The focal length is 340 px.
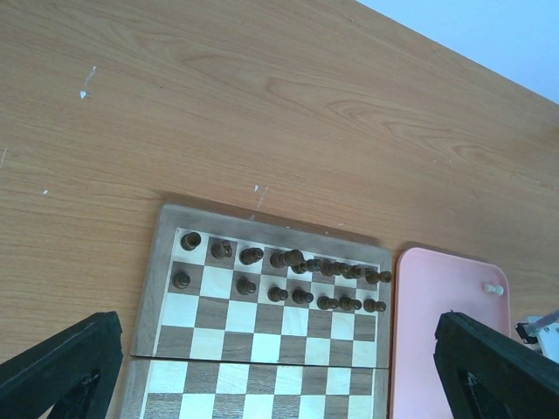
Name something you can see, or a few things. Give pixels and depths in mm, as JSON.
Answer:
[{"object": "pink tray", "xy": [419, 319], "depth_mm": 458}, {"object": "dark chessmen", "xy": [288, 259], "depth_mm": 334}, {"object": "board", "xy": [162, 262], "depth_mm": 326}]

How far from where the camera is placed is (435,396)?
45.1cm

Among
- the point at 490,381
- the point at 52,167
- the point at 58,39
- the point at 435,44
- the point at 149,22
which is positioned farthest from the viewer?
the point at 435,44

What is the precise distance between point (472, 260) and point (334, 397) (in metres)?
0.305

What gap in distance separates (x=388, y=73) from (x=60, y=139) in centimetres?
45.6

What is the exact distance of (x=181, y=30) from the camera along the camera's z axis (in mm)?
403

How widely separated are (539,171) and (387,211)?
0.392m

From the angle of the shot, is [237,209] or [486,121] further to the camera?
[486,121]

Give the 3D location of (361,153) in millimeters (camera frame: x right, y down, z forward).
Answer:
(119, -81, 478)

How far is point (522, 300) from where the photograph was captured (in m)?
0.560

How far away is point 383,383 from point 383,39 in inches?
19.58

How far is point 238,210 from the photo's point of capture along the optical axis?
0.391 meters

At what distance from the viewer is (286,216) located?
414 millimetres

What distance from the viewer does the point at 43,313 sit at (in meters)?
0.300

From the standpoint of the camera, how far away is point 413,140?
0.524 metres

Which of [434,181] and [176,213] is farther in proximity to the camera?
[434,181]

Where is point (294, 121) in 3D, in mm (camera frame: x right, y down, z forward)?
(24, -116, 444)

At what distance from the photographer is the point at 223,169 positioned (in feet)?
1.289
